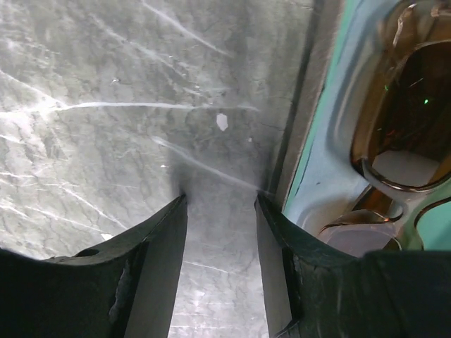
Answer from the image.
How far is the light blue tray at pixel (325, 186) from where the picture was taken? 5.2 inches
